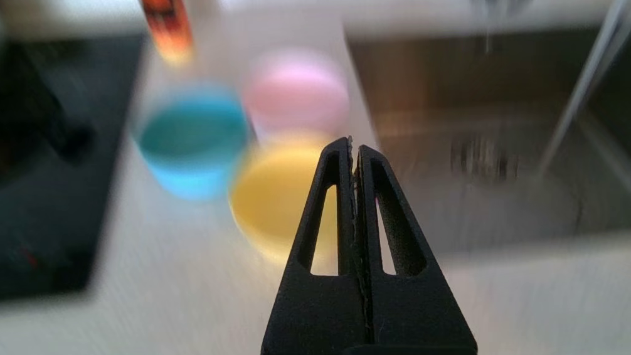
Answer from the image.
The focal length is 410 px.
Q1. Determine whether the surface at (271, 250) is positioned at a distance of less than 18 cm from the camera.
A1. no

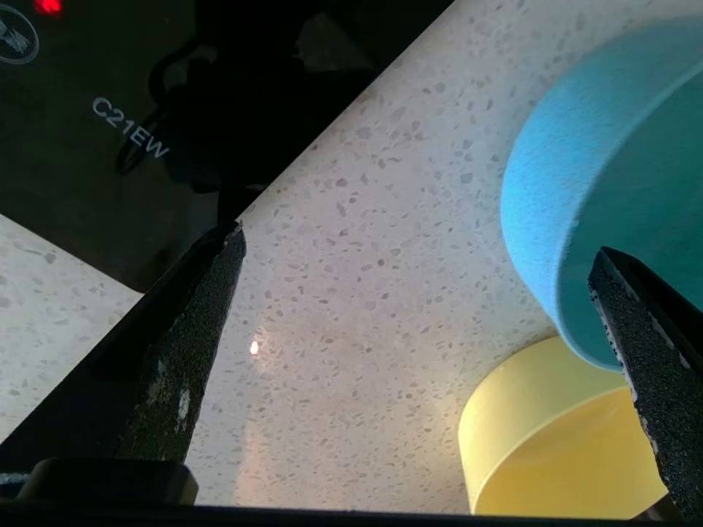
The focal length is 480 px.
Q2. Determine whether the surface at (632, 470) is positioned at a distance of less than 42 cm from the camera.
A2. yes

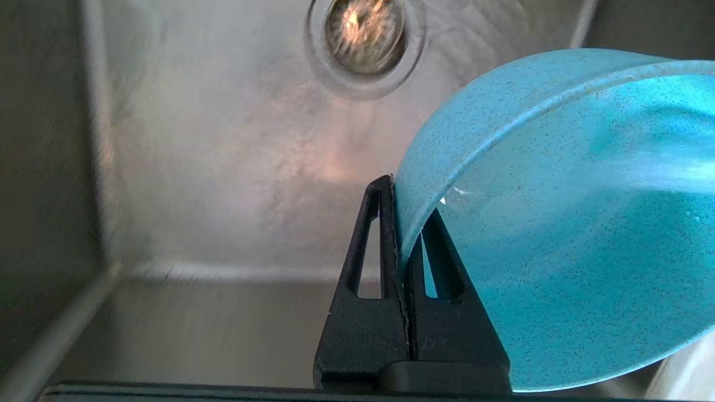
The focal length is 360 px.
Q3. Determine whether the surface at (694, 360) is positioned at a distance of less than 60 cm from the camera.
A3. yes

